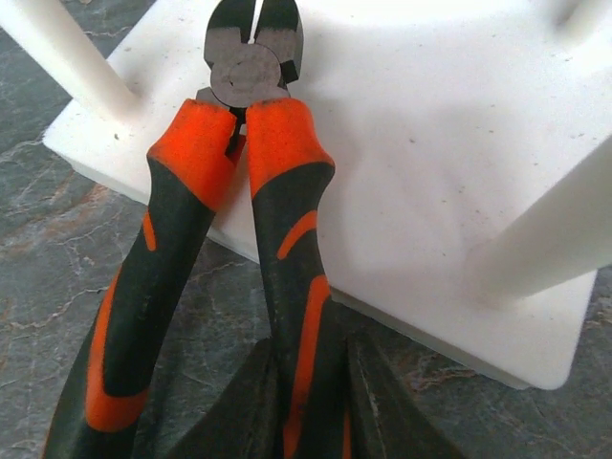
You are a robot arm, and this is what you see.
From the camera's viewpoint, the farther of the plate seen at 421,124 and the pliers seen at 287,239 is the plate.
The desk seen at 57,239 is at a depth of 11.9 cm.
The 3D distance between the pliers seen at 287,239 and the plate seen at 421,124 comes to 5.6 cm.
